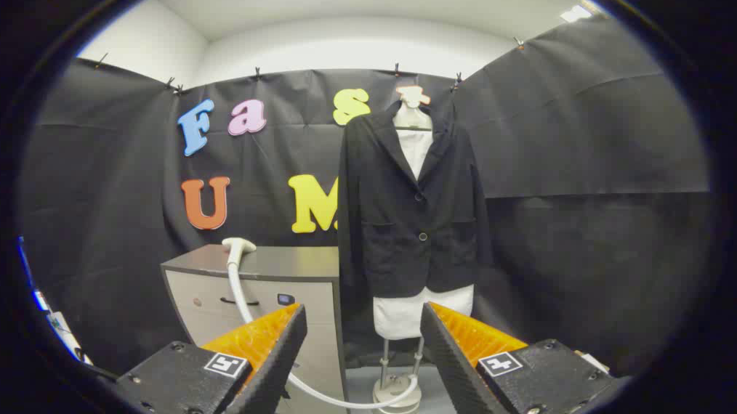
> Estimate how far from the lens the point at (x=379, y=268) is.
The depth of the point at (x=379, y=268) is 65.3 cm.
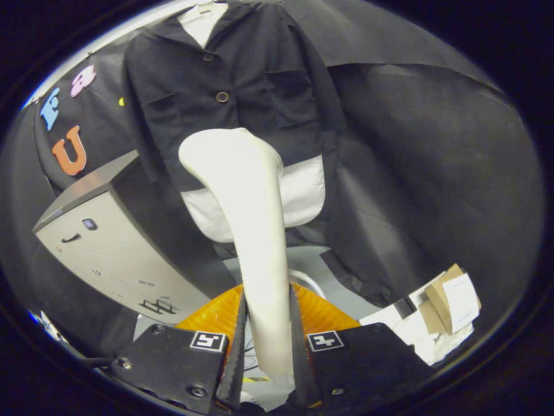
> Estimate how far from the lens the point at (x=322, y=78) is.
The depth of the point at (x=322, y=78) is 23.6 cm.
